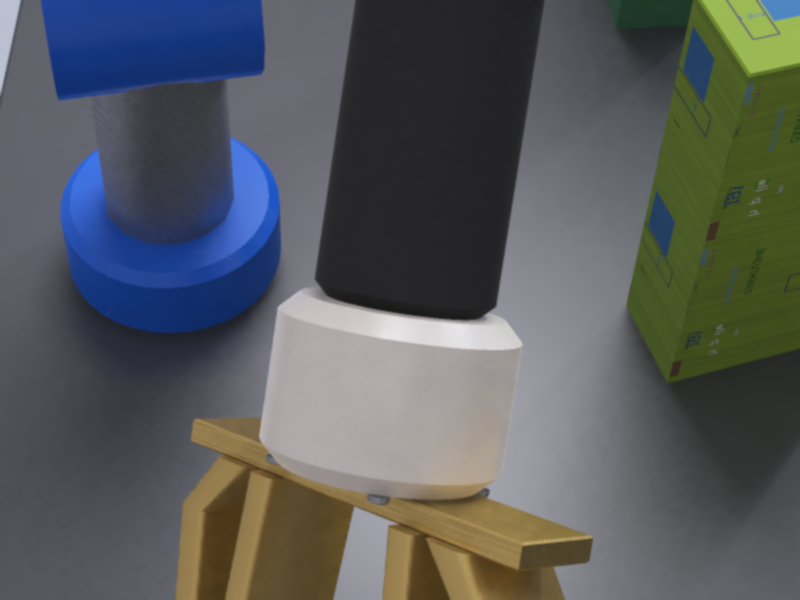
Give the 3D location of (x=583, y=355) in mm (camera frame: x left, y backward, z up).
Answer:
(-70, -648, -21)

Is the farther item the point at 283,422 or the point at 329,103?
the point at 329,103

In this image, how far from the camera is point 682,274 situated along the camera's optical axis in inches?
23.67

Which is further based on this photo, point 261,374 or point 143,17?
point 261,374

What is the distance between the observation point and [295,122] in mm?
721

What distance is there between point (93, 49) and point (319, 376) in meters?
0.221

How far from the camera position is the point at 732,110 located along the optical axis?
53.2 centimetres

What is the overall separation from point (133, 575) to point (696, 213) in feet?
0.754

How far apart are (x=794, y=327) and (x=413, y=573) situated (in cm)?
32.3

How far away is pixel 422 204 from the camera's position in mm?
356

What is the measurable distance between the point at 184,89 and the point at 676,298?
0.627 ft

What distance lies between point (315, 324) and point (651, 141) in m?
0.391

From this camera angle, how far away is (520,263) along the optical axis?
0.676 meters

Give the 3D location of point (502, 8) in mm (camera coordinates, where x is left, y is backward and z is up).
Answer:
(-22, -354, 61)

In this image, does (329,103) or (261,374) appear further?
(329,103)

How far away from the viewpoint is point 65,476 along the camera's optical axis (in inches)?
23.87

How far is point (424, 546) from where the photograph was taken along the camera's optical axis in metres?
0.357

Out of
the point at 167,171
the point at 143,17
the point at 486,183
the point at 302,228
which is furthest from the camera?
the point at 302,228

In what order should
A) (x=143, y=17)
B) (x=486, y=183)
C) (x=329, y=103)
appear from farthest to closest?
(x=329, y=103), (x=143, y=17), (x=486, y=183)

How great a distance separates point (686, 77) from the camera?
0.559 m

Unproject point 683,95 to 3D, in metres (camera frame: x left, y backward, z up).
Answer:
(-0.095, -0.565, 0.068)

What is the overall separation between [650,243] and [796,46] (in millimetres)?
119

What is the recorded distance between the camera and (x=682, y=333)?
61.6 centimetres
